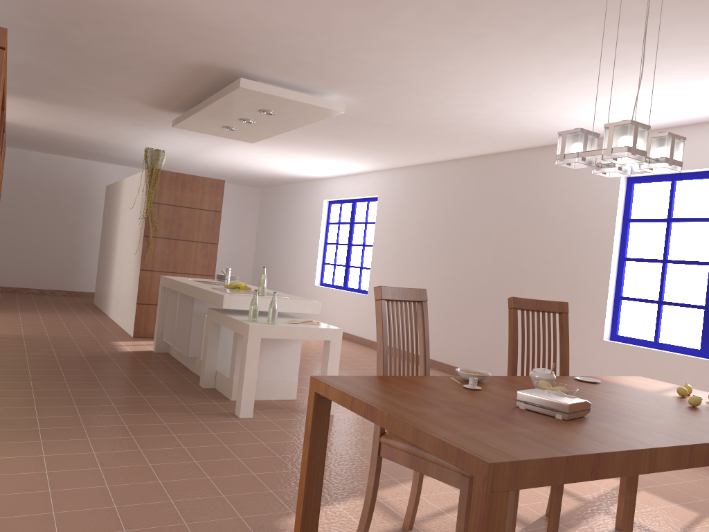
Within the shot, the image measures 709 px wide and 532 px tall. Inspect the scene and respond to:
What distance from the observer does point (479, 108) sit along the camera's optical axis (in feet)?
16.3

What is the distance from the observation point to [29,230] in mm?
10778

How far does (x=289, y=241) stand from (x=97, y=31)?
24.0 feet

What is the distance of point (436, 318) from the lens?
24.1ft

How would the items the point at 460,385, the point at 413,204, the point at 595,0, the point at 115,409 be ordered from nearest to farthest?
the point at 460,385, the point at 595,0, the point at 115,409, the point at 413,204

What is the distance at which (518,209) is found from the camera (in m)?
6.34

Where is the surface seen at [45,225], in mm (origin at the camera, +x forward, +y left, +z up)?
(10902, 5489, 719)

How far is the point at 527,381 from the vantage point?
249cm

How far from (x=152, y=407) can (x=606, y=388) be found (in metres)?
3.01

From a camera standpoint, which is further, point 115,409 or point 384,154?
point 384,154

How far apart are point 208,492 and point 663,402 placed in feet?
6.58

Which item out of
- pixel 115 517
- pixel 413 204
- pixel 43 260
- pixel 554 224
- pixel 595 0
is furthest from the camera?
pixel 43 260

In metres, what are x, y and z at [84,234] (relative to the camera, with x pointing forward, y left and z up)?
(11.22, 4.94, 0.58)

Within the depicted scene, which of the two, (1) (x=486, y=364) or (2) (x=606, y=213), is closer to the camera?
(2) (x=606, y=213)

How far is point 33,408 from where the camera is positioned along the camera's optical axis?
3.93 m

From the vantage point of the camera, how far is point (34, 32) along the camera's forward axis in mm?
4256

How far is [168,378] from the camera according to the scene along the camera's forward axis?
5.22 meters

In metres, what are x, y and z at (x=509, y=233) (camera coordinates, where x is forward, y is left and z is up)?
(6.43, -1.62, 0.34)

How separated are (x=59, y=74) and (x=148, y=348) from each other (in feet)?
9.41

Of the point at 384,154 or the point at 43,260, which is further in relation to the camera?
the point at 43,260

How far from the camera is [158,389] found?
478cm

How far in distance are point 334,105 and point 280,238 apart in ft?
22.6

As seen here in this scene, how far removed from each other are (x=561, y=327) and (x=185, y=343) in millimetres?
3627
